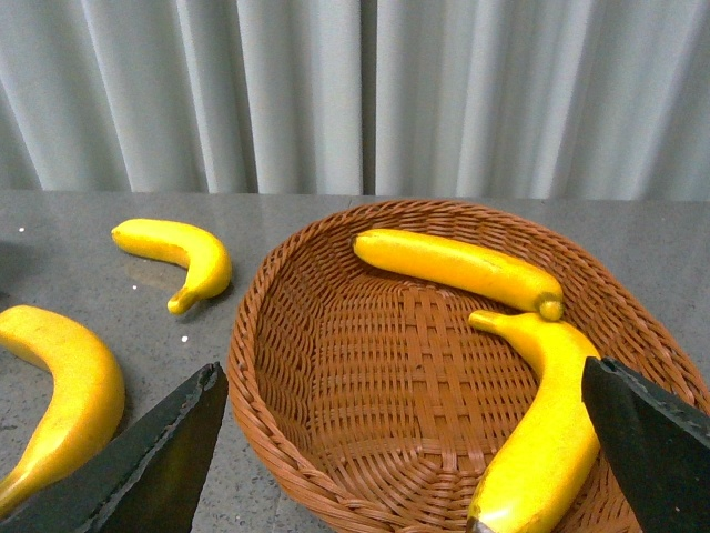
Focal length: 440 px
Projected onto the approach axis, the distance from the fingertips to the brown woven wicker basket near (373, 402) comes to 131 millimeters.
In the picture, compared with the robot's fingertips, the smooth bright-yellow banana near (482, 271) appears higher.
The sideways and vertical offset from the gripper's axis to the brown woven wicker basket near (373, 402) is 3 millimeters right and 148 millimeters down.
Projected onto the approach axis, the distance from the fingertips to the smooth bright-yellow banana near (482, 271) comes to 241 millimeters.
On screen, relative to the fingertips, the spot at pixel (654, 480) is lower.
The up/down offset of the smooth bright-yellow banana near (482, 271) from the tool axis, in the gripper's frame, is 113 millimeters down.
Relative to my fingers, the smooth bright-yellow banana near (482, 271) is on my right.
